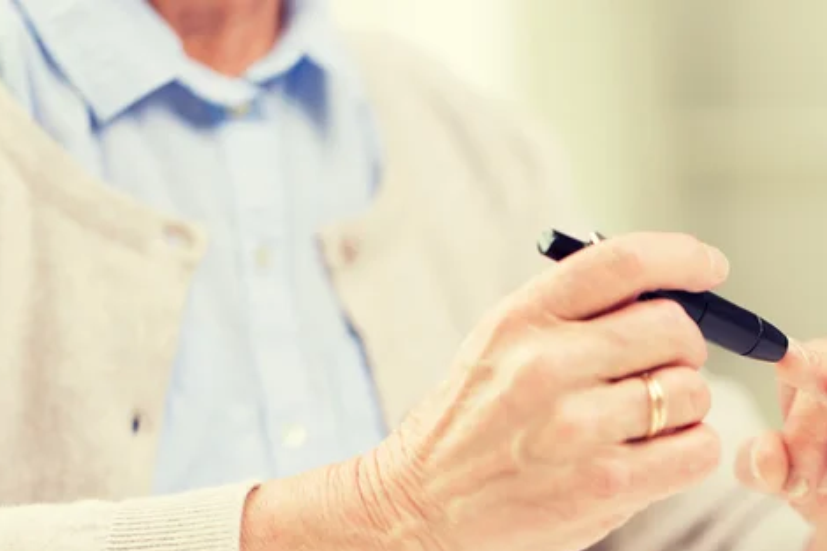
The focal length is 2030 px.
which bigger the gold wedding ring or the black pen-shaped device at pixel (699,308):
the black pen-shaped device
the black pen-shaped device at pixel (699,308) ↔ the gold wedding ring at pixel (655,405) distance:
1.5 inches
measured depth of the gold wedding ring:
26.3 inches
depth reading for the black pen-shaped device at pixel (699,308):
26.7 inches
